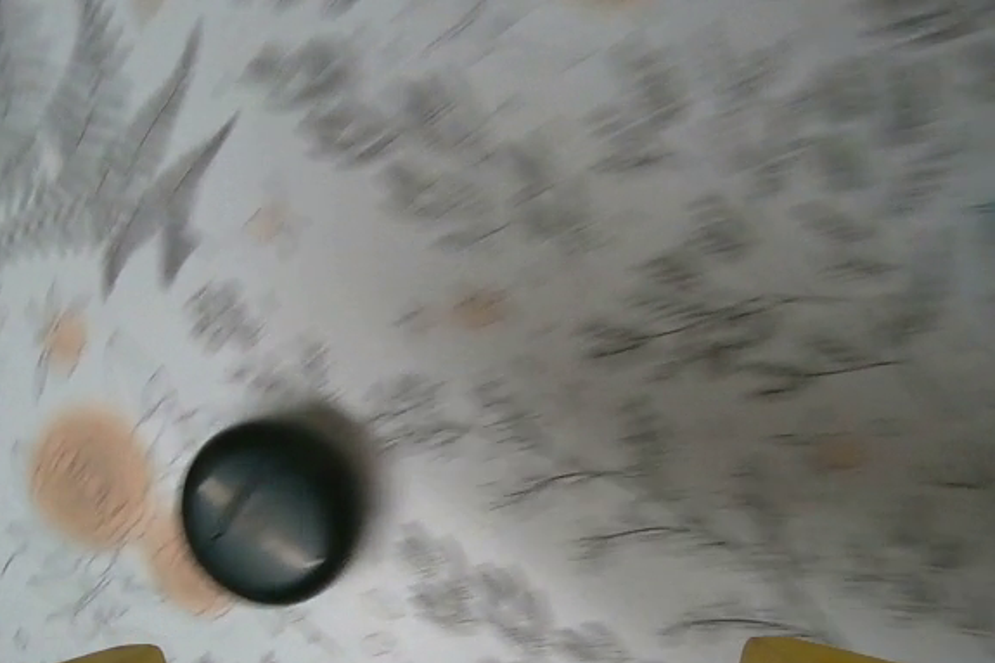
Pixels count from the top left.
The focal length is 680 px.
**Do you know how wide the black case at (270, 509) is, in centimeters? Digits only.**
4.8

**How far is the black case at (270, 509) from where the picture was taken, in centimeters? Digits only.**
17.0

